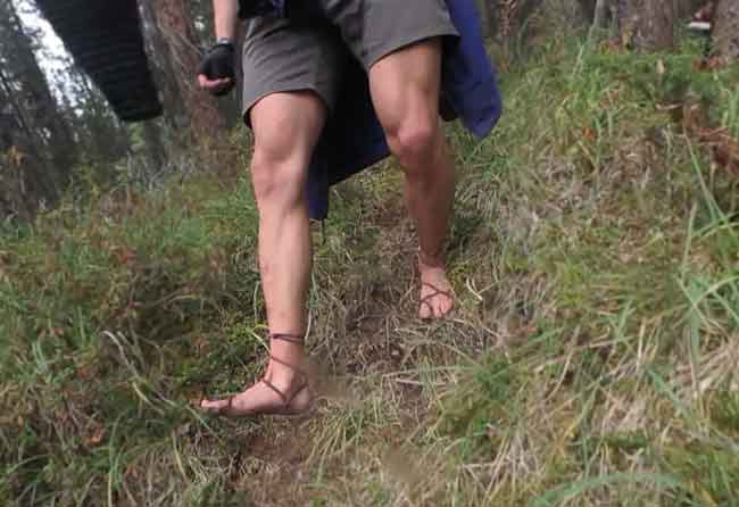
What's the range from the camera to the black fingerless glove?
2.17 m

Range to the minimalist sandal @ x=282, y=396?
2.04 m

Is the spot at x=221, y=323 nearer to the camera than the spot at x=722, y=340, or the other way round?
the spot at x=722, y=340

the depth at the spot at x=270, y=28?
2.19 m

Please report the distance between the lens and the spot at x=192, y=347.
2.35 m

How far is the black fingerless glove @ x=219, y=65 from the minimalist sandal @ x=282, y=396?
0.76 m

